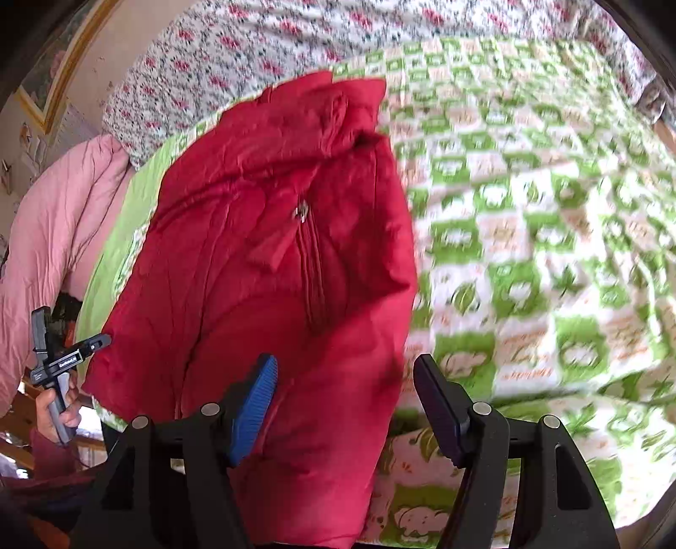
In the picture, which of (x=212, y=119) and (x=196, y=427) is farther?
(x=212, y=119)

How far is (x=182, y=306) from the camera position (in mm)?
275

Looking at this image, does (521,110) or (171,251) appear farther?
(171,251)

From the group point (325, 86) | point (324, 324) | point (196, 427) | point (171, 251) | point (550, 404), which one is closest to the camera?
point (196, 427)

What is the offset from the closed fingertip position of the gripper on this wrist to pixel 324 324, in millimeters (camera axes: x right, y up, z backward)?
(-14, 12, -46)

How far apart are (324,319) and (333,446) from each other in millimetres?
93

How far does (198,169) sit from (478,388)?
1.456 ft

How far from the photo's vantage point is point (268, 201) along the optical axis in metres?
0.286

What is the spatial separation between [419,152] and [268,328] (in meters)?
0.239

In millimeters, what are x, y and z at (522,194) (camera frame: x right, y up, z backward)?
(156, 82, -175)

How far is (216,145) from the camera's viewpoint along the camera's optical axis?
1.073ft

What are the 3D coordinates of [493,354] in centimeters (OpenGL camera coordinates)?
(8.9, -3.8, -13.1)

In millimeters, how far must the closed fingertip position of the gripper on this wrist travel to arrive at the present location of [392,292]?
47

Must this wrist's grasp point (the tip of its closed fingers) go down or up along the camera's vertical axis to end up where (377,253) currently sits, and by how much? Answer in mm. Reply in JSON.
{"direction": "up", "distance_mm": 60}

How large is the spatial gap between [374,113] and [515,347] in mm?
325

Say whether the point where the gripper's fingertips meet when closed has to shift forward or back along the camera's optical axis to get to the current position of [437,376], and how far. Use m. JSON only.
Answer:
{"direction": "back", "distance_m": 0.037}

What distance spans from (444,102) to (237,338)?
1.268ft

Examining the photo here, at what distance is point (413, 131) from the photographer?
274 mm

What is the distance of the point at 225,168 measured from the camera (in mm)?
309

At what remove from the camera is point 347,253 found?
193 millimetres

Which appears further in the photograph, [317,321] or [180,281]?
[180,281]

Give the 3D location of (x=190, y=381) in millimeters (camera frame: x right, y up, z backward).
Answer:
(-145, -88, -207)

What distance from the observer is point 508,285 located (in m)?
0.149

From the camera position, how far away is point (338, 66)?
1.352 feet

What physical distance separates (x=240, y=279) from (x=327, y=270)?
3.76 inches

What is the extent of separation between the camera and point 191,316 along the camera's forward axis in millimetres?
259

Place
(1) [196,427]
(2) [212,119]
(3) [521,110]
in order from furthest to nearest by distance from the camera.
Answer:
(2) [212,119], (3) [521,110], (1) [196,427]
